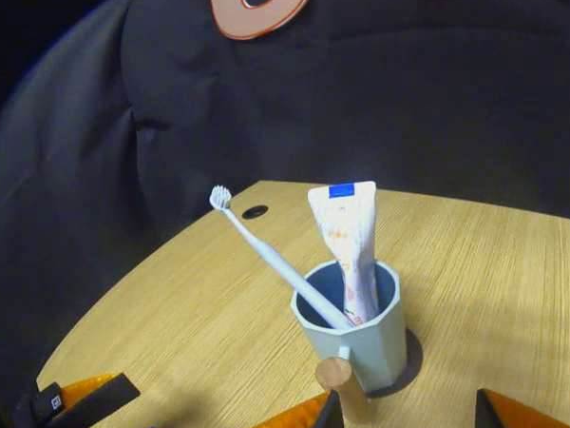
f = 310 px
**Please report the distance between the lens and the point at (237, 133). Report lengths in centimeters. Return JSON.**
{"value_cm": 65.0}

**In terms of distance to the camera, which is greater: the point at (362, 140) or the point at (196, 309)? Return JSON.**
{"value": "point at (362, 140)"}

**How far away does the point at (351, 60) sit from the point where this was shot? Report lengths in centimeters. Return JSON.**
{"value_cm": 43.5}

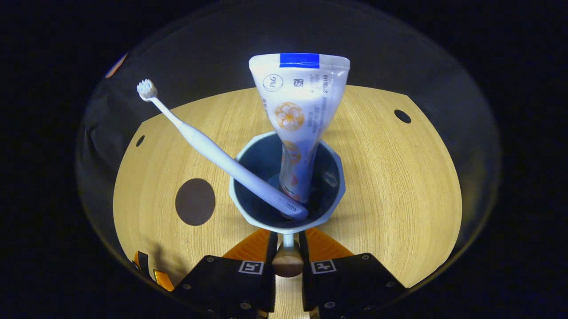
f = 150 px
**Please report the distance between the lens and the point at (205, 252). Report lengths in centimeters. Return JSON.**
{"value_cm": 15.5}

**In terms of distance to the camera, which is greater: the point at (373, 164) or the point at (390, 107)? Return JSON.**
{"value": "point at (390, 107)"}

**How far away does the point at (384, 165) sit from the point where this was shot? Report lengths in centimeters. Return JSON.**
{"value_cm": 20.4}

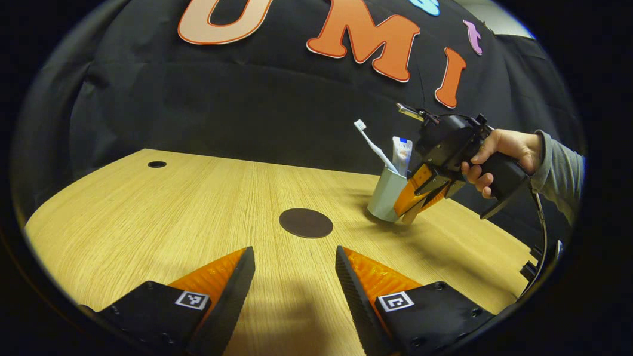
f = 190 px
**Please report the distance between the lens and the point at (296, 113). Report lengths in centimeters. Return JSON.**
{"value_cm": 50.7}

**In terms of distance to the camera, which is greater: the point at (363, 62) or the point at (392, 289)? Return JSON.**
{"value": "point at (363, 62)"}

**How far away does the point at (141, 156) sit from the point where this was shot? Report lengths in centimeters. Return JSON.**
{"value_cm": 36.7}

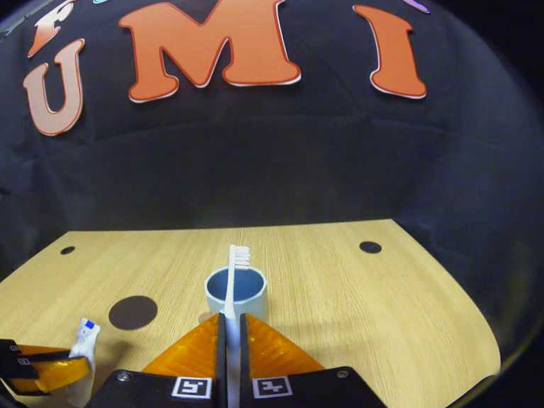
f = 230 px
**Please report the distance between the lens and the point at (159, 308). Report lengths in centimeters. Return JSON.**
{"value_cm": 29.5}

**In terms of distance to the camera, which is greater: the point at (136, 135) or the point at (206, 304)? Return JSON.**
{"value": "point at (136, 135)"}

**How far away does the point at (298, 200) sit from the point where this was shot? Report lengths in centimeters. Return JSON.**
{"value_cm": 54.1}

